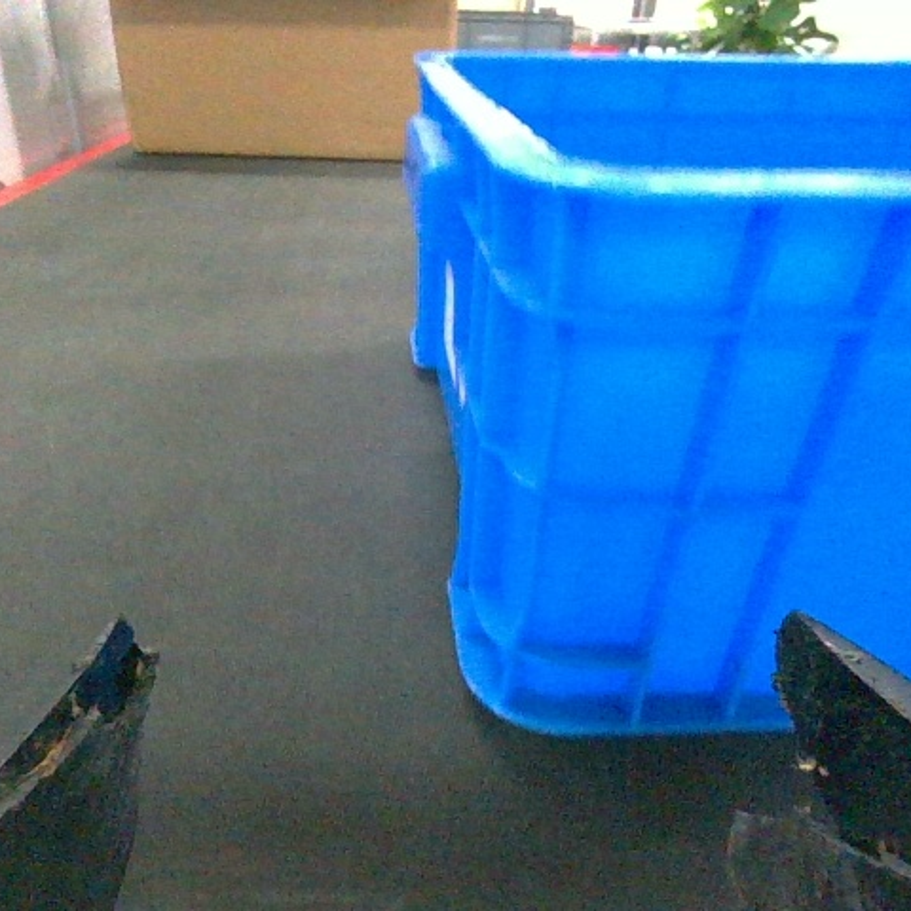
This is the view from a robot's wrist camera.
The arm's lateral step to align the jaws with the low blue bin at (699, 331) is 59 millimeters right.
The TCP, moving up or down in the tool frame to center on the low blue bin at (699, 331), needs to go 12 millimeters up.
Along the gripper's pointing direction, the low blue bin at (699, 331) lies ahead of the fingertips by 85 millimeters.
